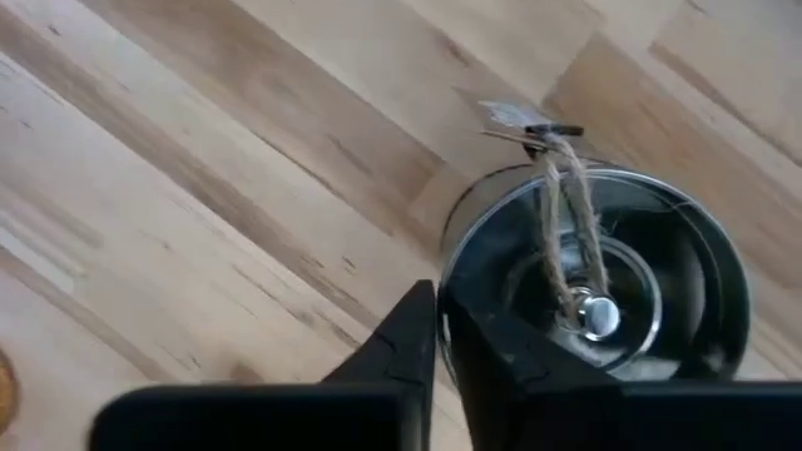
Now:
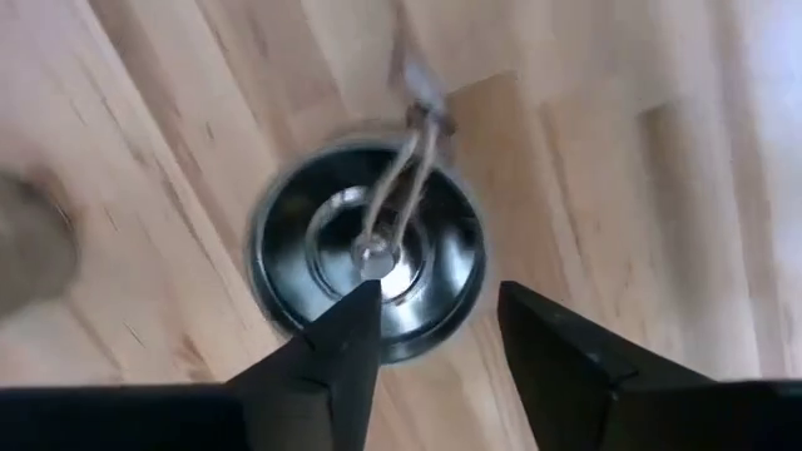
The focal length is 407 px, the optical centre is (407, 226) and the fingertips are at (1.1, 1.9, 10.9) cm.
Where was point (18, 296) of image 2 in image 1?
out of view
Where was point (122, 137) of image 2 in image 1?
[284, 309]
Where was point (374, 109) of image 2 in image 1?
[487, 158]
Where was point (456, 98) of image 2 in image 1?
[556, 97]
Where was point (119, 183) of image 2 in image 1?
[303, 354]
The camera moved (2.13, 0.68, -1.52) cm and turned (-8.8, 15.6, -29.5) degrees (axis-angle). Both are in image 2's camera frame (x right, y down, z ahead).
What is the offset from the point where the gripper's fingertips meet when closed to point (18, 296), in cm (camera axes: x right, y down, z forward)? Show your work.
Match in image 1: out of view, so can't triangulate
Depth by eye ≈ 18.1 cm
Right of the camera ≈ -17.6 cm
Down from the camera ≈ 3.1 cm
Offset = (right, down, depth) - fingertips = (-17.6, 3.1, 18.1) - (1.1, 1.9, 10.9) = (-18.7, 1.2, 7.2) cm
Between the fingers? no
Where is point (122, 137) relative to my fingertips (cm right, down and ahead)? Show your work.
Match in image 1: (284, 309)
Lens distortion: small, but the shift is too small to rely on once the turn is undone
Depth by eye ≈ 19.7 cm
Right of the camera ≈ -14.0 cm
Down from the camera ≈ -4.4 cm
Offset = (right, down, depth) - fingertips = (-14.0, -4.4, 19.7) - (1.1, 1.9, 10.9) = (-15.1, -6.3, 8.8) cm
Between the fingers? no
